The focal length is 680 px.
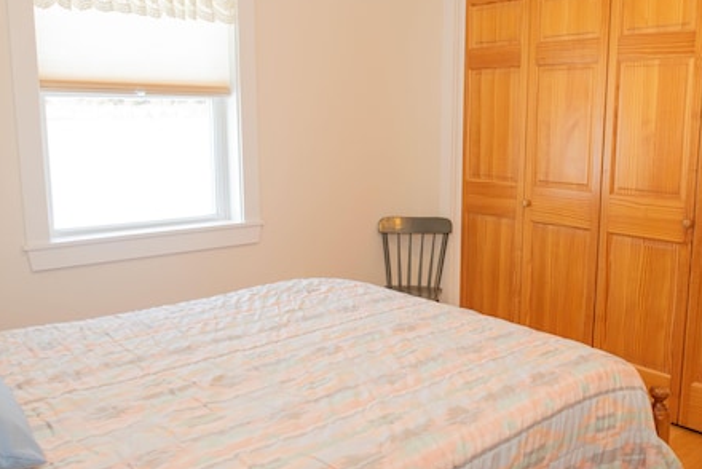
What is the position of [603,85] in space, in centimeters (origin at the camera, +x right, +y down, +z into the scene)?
(120, -71, 317)

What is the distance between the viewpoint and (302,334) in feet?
7.11

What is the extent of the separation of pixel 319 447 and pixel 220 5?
2451 mm

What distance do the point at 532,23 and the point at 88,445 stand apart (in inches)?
114

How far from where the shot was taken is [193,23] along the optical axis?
325 centimetres

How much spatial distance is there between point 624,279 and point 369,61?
1808 millimetres

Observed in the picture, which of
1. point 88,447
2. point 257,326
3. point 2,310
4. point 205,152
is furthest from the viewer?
point 205,152

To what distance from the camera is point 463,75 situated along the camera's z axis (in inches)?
151

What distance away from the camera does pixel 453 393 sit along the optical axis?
169 centimetres

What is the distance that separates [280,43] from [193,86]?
51 centimetres

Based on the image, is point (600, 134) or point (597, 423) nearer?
point (597, 423)

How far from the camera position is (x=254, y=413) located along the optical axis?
5.28 ft

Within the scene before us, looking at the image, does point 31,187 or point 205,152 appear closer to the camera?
point 31,187

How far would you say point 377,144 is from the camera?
12.9 feet

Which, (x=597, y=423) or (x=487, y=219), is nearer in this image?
(x=597, y=423)

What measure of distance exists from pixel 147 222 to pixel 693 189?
97.5 inches

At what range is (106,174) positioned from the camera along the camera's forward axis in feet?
10.3

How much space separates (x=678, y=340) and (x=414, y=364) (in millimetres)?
1705

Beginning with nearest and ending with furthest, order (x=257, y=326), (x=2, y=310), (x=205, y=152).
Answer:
(x=257, y=326)
(x=2, y=310)
(x=205, y=152)

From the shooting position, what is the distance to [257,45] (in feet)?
11.2

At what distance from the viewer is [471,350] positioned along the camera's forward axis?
199 centimetres

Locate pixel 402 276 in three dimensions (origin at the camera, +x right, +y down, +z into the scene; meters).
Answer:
(0.32, 0.26, 4.15)

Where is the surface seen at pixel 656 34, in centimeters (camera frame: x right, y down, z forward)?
(136, -89, 296)
